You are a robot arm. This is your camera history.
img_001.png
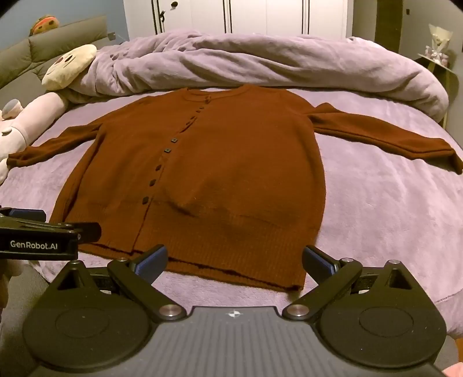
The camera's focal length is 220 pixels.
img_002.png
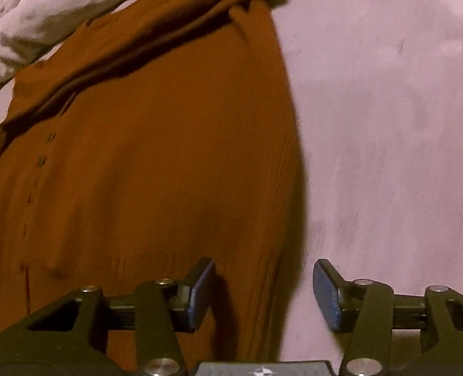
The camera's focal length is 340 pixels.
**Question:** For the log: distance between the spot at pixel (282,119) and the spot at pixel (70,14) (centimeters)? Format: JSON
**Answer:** {"answer_cm": 57.0}

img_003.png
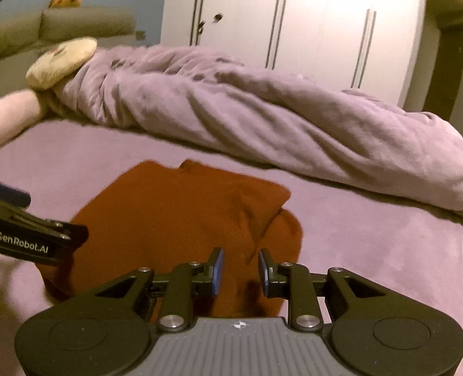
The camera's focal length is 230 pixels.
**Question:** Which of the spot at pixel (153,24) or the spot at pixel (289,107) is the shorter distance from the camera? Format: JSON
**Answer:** {"answer": "spot at pixel (289,107)"}

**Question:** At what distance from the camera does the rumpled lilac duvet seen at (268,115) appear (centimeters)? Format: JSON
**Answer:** {"answer_cm": 41.2}

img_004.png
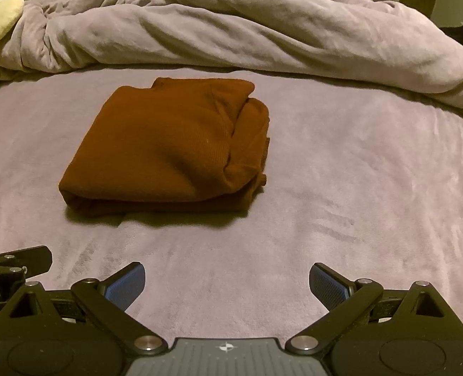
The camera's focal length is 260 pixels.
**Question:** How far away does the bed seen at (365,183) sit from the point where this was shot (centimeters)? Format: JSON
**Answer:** {"answer_cm": 31.2}

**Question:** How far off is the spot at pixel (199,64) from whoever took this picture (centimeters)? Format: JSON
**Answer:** {"answer_cm": 48.4}

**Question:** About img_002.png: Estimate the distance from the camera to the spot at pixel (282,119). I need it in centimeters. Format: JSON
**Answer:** {"answer_cm": 17.5}

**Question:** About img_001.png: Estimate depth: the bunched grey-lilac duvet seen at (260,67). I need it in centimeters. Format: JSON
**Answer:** {"answer_cm": 54.5}

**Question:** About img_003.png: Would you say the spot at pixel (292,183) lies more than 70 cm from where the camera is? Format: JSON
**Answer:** {"answer": false}

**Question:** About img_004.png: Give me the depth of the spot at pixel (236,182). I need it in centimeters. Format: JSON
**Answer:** {"answer_cm": 24.7}

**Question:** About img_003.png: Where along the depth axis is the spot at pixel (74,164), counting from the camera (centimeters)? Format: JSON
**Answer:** {"answer_cm": 37.1}

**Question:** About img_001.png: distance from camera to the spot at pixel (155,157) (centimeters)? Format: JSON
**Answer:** {"answer_cm": 32.7}

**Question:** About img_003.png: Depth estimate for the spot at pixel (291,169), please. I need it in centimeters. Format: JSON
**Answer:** {"answer_cm": 39.8}

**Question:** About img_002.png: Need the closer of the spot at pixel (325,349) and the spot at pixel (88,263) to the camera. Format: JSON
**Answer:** {"answer": "spot at pixel (325,349)"}

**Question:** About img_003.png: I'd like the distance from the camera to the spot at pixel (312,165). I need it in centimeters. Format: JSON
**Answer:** {"answer_cm": 38.4}

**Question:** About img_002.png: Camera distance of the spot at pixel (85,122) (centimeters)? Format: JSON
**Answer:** {"answer_cm": 28.4}

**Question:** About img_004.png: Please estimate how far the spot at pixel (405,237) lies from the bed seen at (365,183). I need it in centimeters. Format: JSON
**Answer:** {"answer_cm": 8.7}

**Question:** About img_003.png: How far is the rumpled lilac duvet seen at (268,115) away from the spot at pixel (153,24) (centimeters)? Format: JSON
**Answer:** {"answer_cm": 236.1}

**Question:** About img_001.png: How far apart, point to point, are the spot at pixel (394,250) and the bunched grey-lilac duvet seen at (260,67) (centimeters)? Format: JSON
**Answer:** {"answer_cm": 56.9}

